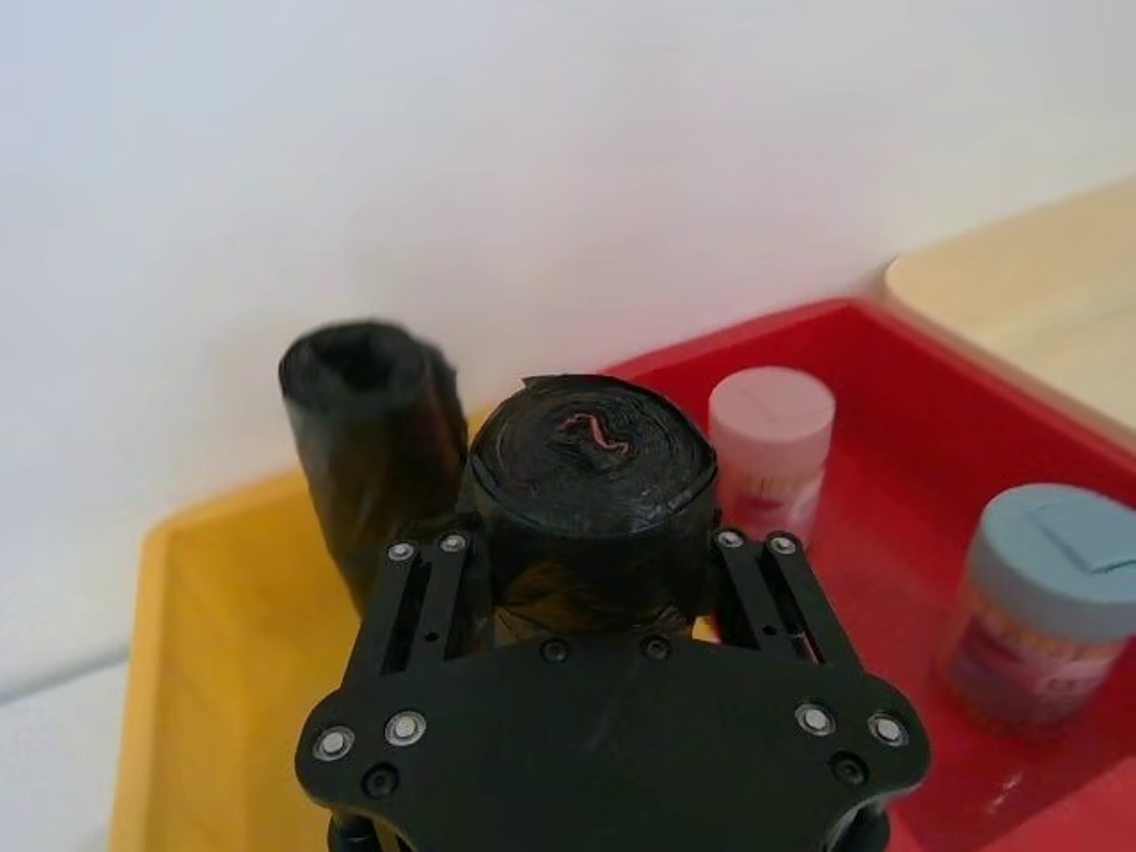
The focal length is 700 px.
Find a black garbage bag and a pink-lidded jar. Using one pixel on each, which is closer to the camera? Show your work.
Black garbage bag: at (590, 478), depth: about 14.6 cm
Pink-lidded jar: at (771, 412), depth: about 29.6 cm
Comparison: 14.6 < 29.6
Closer to the camera: black garbage bag
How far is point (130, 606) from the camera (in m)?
0.31
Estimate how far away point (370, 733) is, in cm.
10.7
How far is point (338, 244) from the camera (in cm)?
25.7
